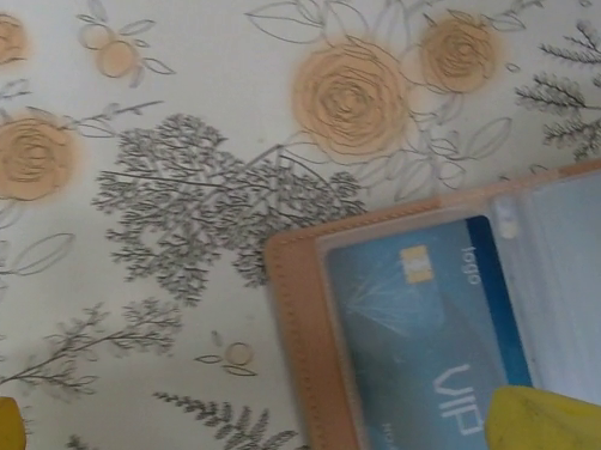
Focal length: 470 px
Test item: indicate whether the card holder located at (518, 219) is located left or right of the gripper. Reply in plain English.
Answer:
It's right for the card holder located at (518, 219).
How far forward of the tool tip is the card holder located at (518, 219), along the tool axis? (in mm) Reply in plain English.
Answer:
Estimated 75 mm.
